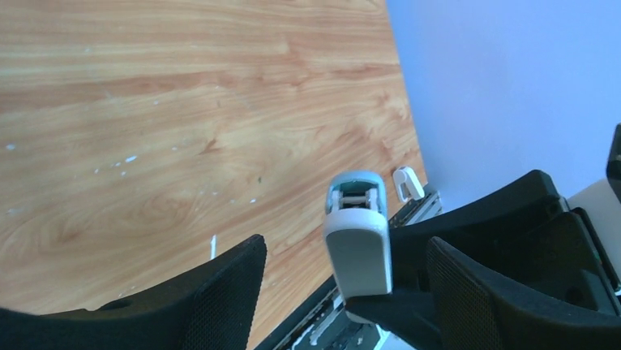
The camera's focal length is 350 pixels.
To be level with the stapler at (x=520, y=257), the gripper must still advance 22mm.
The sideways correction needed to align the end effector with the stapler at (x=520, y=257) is 100mm to the right.
